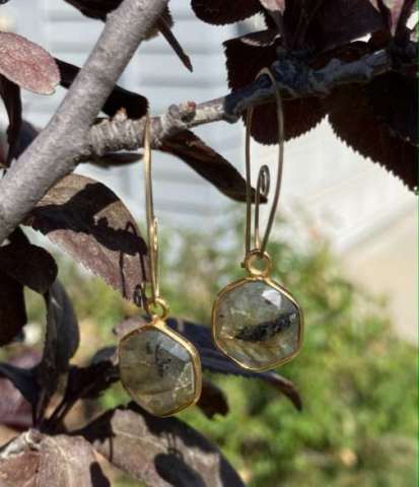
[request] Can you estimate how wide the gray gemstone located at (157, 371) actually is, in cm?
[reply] 1.3 centimetres
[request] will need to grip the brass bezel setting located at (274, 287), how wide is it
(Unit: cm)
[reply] 1.3 centimetres
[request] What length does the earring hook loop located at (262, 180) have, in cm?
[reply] 2.8 centimetres
